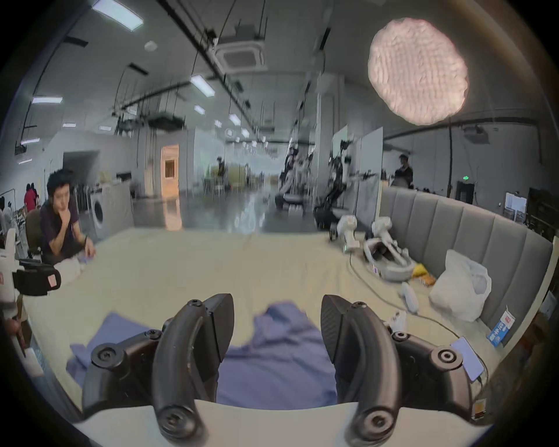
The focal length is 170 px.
Pixel x=180, y=296 has a depth from the camera of eighteen inches.
Measured in 3D, the distance from pixel x=417, y=286 to pixel x=300, y=133 is two hundred eighty-nine inches.
The actual distance between pixel x=251, y=79 and pixel x=417, y=198 is close to two hundred seventy-one inches.
